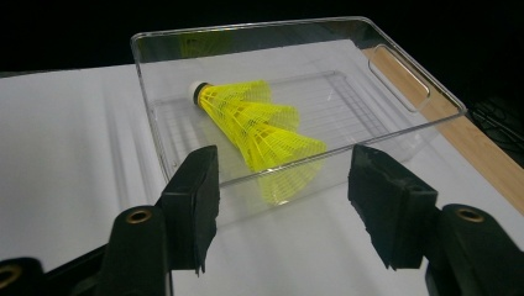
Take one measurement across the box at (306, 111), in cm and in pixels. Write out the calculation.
Real size ≈ 17.3 cm
Edges: (284, 21), (325, 189)
Size in the image = √((325 - 284)² + (189 - 21)²) = 173 px
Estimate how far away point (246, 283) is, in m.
0.195
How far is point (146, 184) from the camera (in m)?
0.227
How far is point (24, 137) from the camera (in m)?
0.233
